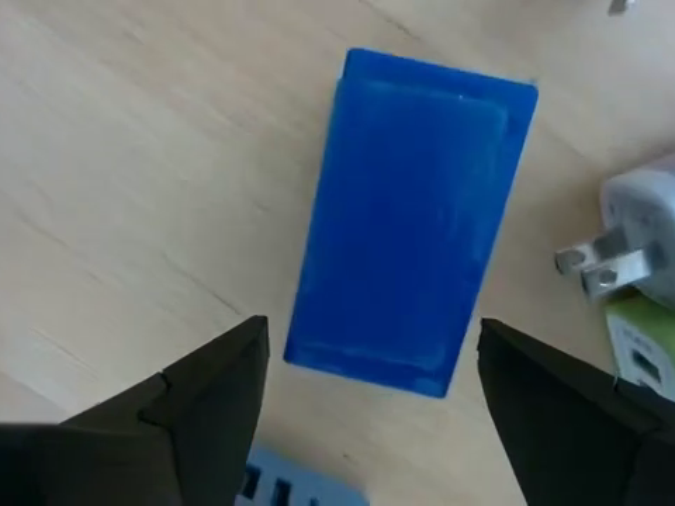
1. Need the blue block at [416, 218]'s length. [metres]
About 0.061 metres
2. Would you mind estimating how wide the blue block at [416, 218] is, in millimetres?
About 35 millimetres
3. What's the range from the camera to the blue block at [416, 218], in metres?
About 0.084 metres
